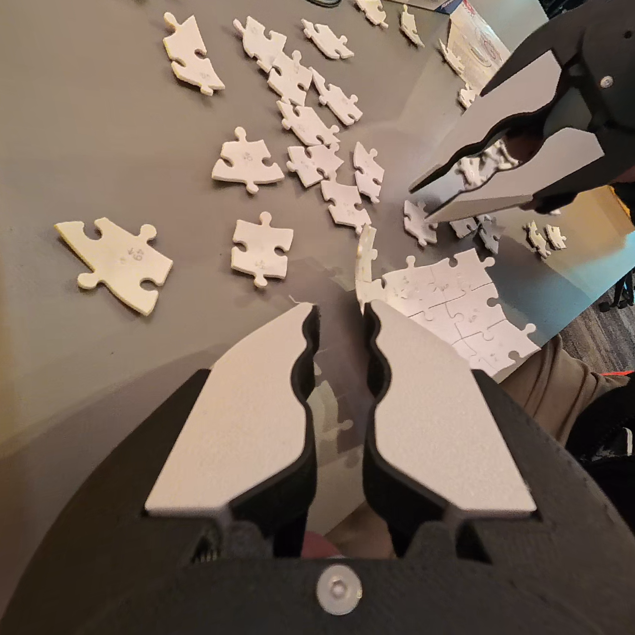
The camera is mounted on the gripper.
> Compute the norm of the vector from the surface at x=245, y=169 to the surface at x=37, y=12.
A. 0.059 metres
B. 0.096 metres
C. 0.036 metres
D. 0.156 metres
B
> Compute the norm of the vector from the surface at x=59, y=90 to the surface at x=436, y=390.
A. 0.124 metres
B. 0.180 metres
B
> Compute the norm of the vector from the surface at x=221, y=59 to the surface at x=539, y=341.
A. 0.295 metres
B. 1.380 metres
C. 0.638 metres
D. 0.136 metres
A
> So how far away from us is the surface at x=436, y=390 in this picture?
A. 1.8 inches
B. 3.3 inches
B
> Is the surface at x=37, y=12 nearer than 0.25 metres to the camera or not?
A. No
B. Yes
B
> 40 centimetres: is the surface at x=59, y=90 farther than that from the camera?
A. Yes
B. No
B
